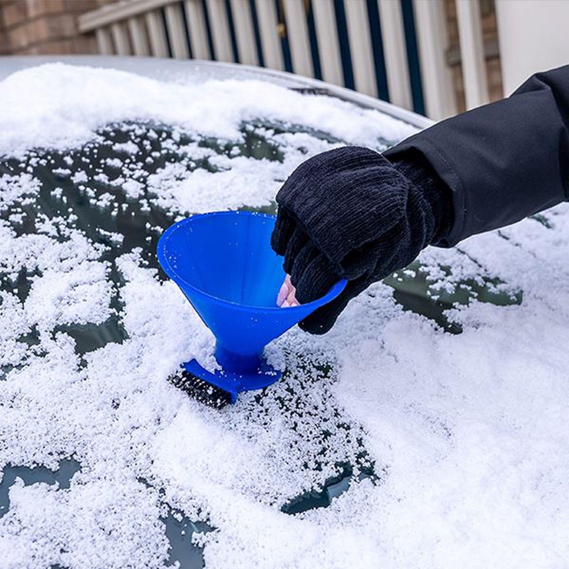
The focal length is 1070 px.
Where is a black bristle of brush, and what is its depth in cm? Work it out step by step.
Pixel: (200, 389)
Edges: (170, 375), (230, 402)
Apparent size = √((230 − 170)² + (402 − 375)²) = 66 px
Physical size ≈ 5.1 cm
Depth = focal length × physical size ÷ apparent size = 1070 × 5.1 ÷ 66 = 82.7 cm
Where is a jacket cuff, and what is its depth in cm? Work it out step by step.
Pixel: (444, 176)
Edges: (412, 136), (462, 238)
Apparent size = √((462 − 412)² + (238 − 136)²) = 114 px
Physical size ≈ 9.5 cm
Depth = focal length × physical size ÷ apparent size = 1070 × 9.5 ÷ 114 = 89.2 cm
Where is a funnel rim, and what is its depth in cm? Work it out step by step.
Pixel: (238, 306)
Edges: (158, 239), (327, 303)
Apparent size = √((327 − 158)² + (303 − 239)²) = 181 px
Physical size ≈ 13.8 cm
Depth = focal length × physical size ÷ apparent size = 1070 × 13.8 ÷ 181 = 81.6 cm
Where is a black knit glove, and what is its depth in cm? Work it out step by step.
Pixel: (354, 223)
Edges: (288, 273), (431, 170)
Apparent size = √((431 − 288)² + (273 − 170)²) = 176 px
Physical size ≈ 13.7 cm
Depth = focal length × physical size ÷ apparent size = 1070 × 13.7 ÷ 176 = 83.3 cm
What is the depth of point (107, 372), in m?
0.83
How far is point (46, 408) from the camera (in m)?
0.79
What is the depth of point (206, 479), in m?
0.76
